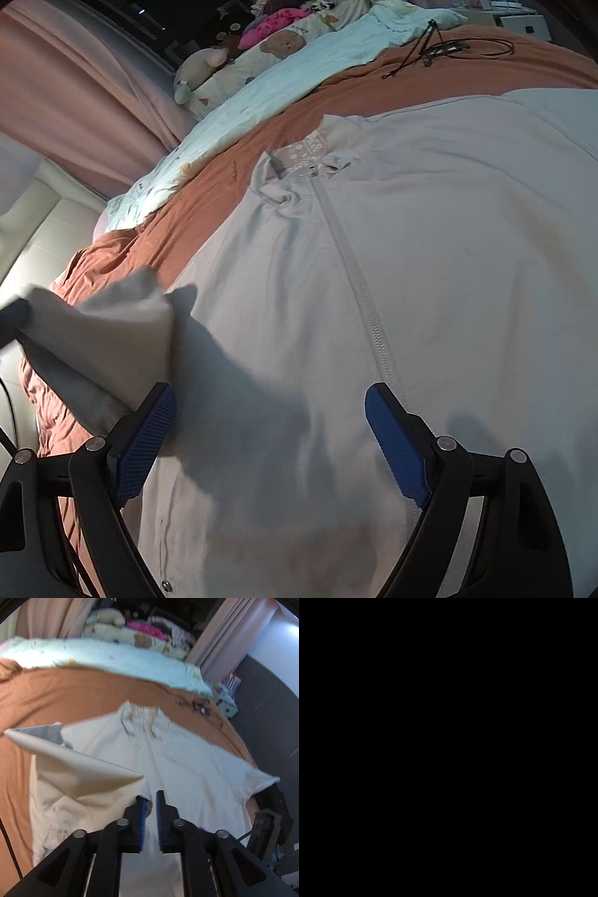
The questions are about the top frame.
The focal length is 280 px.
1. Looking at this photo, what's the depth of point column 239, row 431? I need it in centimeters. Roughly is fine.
23 centimeters
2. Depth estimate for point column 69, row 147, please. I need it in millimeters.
1019 millimeters
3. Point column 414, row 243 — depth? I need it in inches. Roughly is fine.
9 inches
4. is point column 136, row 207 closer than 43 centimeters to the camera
no
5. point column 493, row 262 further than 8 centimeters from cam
yes
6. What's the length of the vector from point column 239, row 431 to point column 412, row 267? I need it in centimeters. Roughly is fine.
20 centimeters
